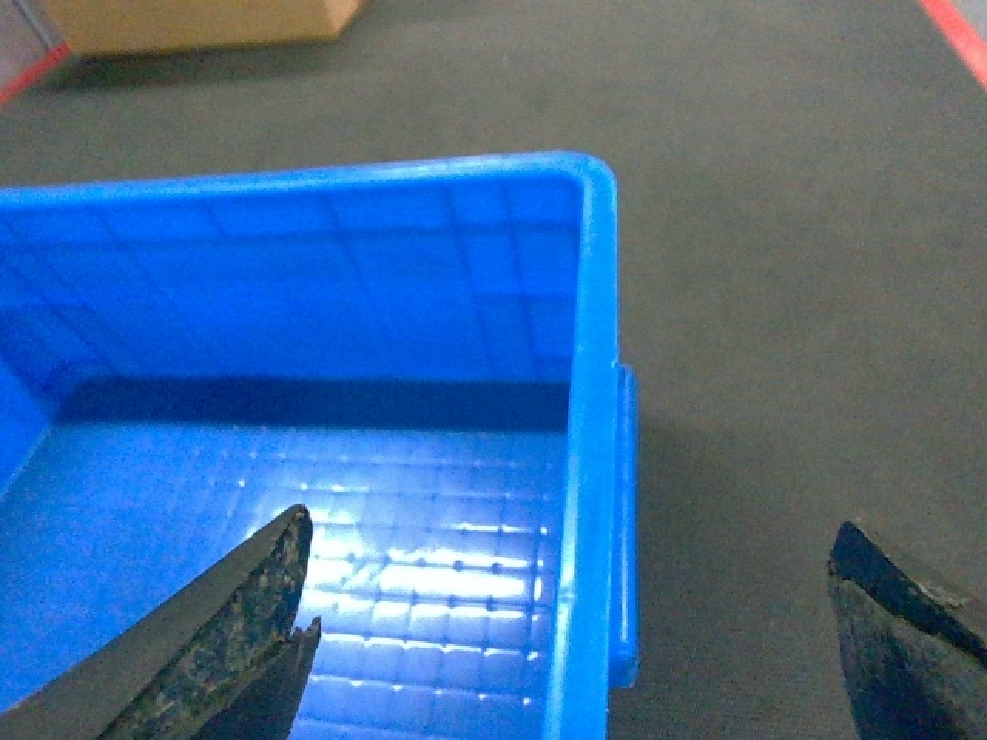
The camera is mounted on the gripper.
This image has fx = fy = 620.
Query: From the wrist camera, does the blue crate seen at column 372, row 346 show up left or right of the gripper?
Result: left
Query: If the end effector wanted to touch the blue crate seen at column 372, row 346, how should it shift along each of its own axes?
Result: left: 9.8 cm, then down: 10.7 cm, then forward: 27.3 cm
